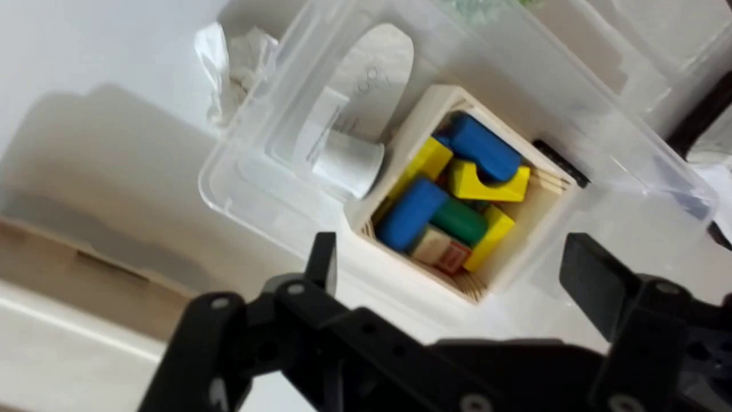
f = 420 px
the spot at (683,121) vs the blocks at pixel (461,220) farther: spot at (683,121)
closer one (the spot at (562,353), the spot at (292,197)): spot at (562,353)
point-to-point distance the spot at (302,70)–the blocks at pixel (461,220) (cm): 18.3
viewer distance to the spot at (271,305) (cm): 11.4
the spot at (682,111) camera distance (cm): 42.2
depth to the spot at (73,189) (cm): 32.8
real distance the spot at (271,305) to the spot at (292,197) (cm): 25.5
